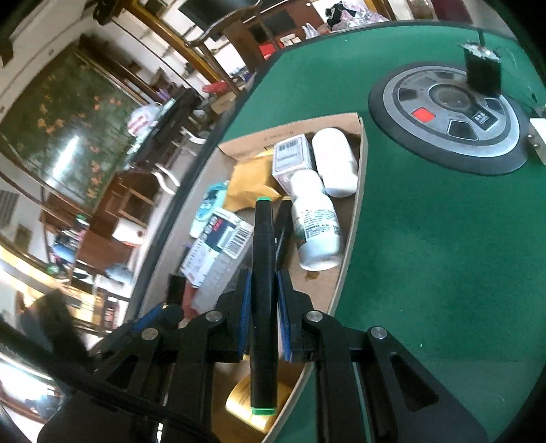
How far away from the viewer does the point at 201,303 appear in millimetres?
156

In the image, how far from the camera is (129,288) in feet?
6.559

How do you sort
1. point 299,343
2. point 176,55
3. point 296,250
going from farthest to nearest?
point 176,55
point 296,250
point 299,343

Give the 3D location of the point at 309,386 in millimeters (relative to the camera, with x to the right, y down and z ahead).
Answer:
(32, 109, 108)

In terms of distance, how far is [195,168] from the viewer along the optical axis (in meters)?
0.359

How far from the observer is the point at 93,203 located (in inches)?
81.40

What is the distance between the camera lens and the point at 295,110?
0.859 feet

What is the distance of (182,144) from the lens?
2.004 m

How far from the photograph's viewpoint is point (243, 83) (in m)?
1.875

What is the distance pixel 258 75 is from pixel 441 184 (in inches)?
19.88

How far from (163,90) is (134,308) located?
10.892ft

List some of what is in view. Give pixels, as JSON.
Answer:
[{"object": "round panel", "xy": [447, 119]}]

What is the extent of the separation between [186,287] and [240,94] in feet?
1.467

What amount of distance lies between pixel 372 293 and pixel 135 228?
2.656 metres

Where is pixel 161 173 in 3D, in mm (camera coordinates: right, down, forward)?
(-1060, -534, 1992)

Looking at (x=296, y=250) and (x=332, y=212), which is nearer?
(x=332, y=212)

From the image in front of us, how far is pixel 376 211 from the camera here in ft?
0.454

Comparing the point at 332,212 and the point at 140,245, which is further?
the point at 140,245
